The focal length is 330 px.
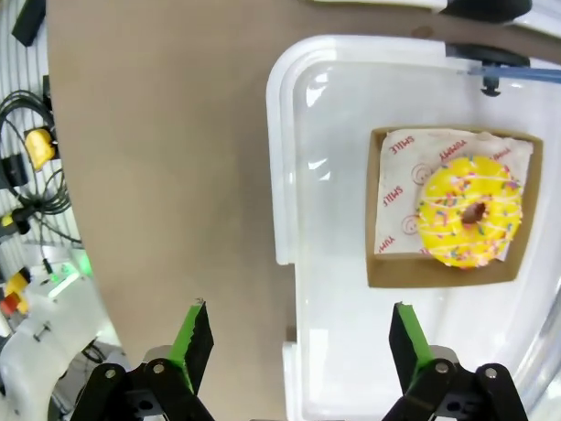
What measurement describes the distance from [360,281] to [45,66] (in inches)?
22.27

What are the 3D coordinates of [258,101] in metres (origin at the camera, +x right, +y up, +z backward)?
(-0.018, 0.088, -0.257)

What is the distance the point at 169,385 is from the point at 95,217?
30.0 centimetres

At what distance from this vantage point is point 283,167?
0.814ft

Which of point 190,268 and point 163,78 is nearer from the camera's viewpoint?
point 163,78

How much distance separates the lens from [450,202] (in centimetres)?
22.6

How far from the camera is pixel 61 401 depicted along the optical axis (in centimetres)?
241.5

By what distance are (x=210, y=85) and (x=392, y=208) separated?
0.594 feet

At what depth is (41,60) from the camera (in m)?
0.41

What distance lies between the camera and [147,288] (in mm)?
356

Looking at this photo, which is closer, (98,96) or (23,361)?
(98,96)

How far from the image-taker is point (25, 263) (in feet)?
1.90

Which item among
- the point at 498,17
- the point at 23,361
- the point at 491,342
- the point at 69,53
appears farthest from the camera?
the point at 23,361

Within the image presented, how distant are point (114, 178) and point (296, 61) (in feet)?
0.69

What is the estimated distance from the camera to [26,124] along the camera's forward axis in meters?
0.45

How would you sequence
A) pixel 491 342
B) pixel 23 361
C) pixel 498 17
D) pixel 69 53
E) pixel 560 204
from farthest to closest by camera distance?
1. pixel 23 361
2. pixel 491 342
3. pixel 69 53
4. pixel 560 204
5. pixel 498 17

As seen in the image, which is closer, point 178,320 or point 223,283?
point 223,283

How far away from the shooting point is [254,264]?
0.32m

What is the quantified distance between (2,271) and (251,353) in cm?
72.6

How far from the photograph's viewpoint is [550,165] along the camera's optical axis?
0.22 m

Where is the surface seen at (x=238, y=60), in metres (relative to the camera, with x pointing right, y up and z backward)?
(-0.034, 0.119, -0.246)

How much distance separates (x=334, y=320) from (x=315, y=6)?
289 mm

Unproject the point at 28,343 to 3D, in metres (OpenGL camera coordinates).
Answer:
(-0.405, -0.209, -0.391)
